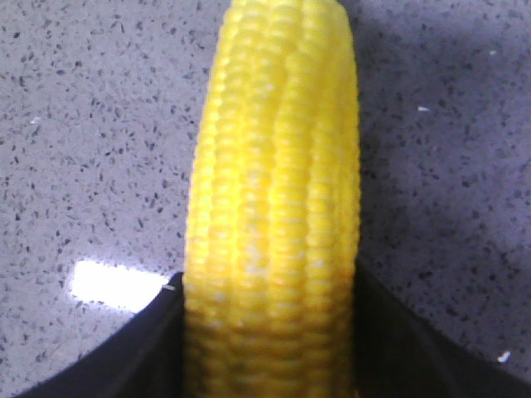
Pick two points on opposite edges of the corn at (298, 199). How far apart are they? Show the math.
True span ~ 4.4 cm
Edge pixels: (190, 196), (360, 201)
Apparent span = sqrt((360 - 190)**2 + (201 - 196)**2) = 170 px
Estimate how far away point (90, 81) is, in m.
0.147
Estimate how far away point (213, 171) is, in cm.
9.6
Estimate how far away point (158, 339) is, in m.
0.081
